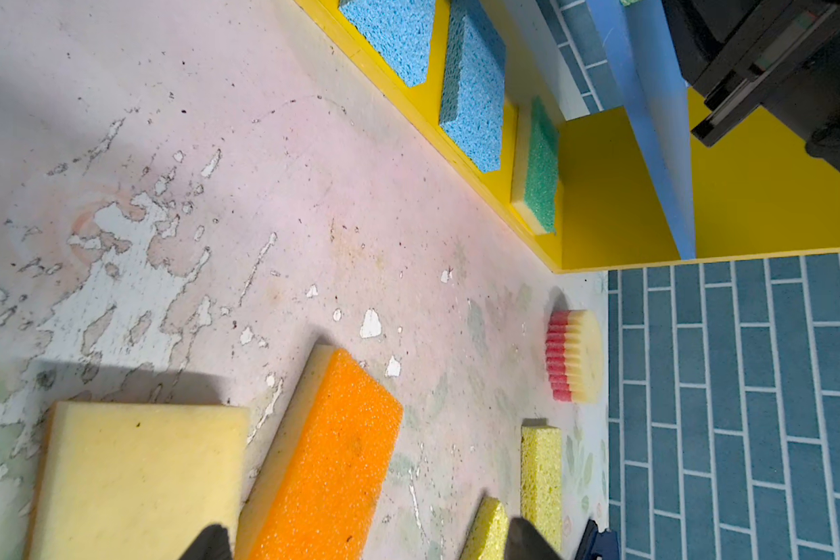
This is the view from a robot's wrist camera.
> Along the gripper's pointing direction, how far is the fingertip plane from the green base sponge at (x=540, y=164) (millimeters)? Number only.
397
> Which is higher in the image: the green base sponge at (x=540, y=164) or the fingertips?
the green base sponge at (x=540, y=164)
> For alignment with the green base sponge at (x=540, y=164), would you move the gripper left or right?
right
